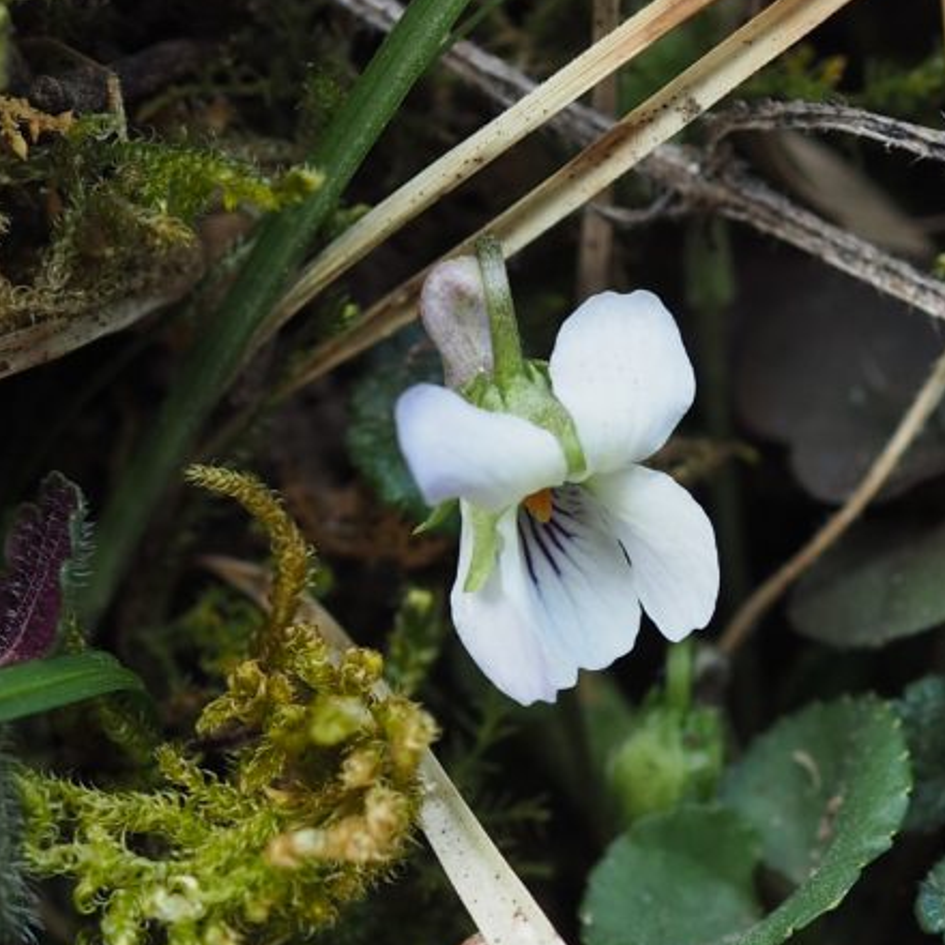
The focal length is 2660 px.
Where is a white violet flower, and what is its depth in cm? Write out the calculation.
Pixel: (559, 482)
Edge pixels: (499, 254), (598, 666)
Size in the image = √((598 - 499)² + (666 - 254)²) = 424 px
Real size ≈ 1.7 cm
Distance = focal length · real size / size in the image = 2660 · 1.7 / 424 = 10.7 cm
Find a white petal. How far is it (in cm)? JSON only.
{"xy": [548, 600], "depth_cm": 10.8}
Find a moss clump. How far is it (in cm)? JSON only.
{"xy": [222, 836], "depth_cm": 10.4}
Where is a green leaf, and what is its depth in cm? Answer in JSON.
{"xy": [750, 823], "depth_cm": 12.1}
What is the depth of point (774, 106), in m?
0.12
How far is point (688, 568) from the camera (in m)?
0.11
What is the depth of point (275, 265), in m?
0.11
